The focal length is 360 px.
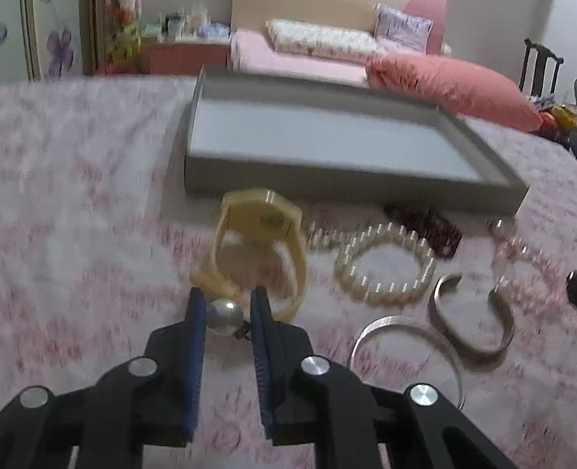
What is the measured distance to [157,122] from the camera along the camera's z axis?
0.33 m

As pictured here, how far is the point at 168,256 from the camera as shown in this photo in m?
0.21

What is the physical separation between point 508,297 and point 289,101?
0.32m

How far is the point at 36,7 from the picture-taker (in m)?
0.99

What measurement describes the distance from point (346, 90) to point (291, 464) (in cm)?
41.0

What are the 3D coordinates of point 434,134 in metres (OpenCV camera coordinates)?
(0.196, -0.126, 0.431)

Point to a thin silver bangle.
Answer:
(407, 344)

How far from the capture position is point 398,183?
10.61 inches

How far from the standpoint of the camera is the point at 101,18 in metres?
1.63

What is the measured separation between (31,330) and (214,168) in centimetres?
15.7

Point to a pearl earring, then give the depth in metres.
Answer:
[222, 315], 0.126 metres

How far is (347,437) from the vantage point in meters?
0.06

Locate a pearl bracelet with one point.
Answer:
(384, 266)

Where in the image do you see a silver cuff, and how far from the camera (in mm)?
(471, 318), 213 mm

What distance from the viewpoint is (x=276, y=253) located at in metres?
0.23

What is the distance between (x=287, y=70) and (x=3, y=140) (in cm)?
140.3

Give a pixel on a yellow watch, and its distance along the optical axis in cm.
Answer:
[259, 234], 21.8 cm

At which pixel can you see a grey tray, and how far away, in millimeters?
(346, 176), 258 millimeters

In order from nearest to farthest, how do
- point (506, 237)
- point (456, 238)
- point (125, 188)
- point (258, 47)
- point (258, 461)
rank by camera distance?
point (258, 461), point (125, 188), point (456, 238), point (506, 237), point (258, 47)

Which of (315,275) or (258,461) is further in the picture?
(315,275)

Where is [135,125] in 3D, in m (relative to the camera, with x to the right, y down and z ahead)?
(-0.150, -0.108, 0.320)

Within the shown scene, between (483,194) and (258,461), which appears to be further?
(483,194)

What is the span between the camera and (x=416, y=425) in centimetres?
6.0
